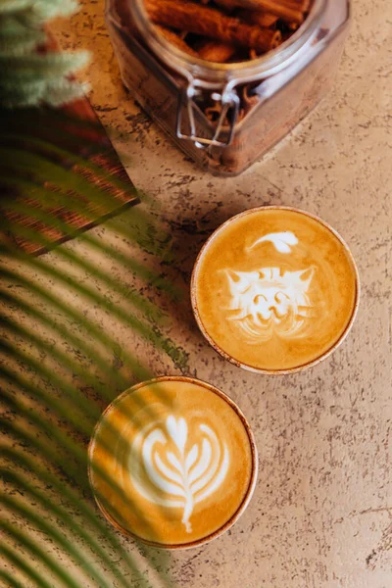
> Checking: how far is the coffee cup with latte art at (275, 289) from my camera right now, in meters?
0.564 m.
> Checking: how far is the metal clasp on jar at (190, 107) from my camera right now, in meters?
0.508 m.
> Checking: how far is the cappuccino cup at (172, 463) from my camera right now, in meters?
0.559 m.
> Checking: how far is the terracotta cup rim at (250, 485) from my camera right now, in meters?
0.556 m.
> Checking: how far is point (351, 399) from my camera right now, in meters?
0.588 m.
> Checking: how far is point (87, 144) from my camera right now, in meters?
0.534 m.
